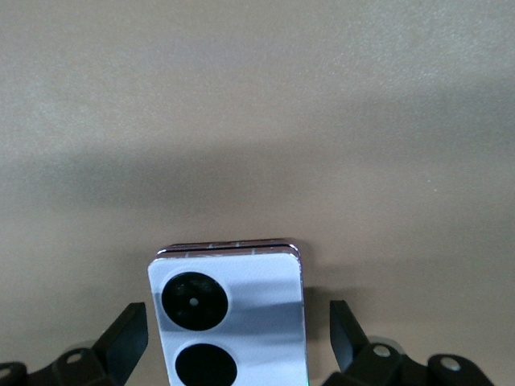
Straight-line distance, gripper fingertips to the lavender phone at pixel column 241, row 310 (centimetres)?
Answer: 2.1cm
